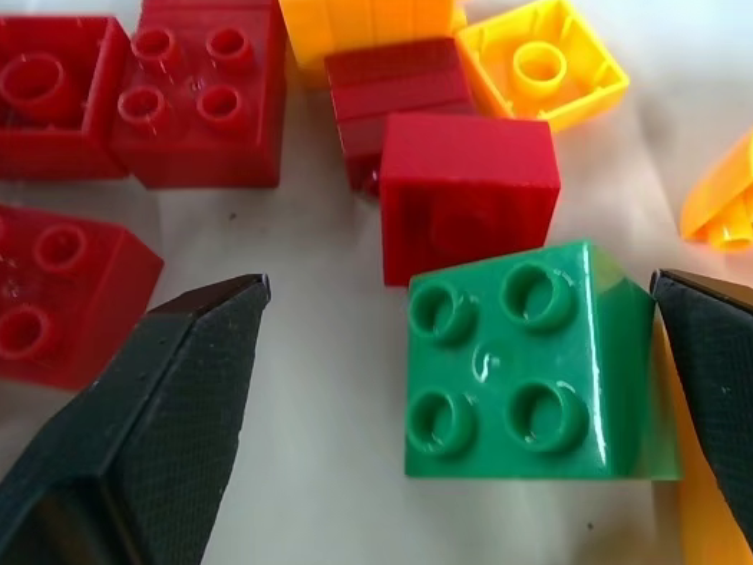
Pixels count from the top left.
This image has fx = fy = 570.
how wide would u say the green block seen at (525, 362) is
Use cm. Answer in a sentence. The green block seen at (525, 362) is approximately 4.0 centimeters in width.
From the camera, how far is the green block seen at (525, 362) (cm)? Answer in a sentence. The distance between the lens and the green block seen at (525, 362) is 8.3 centimeters.
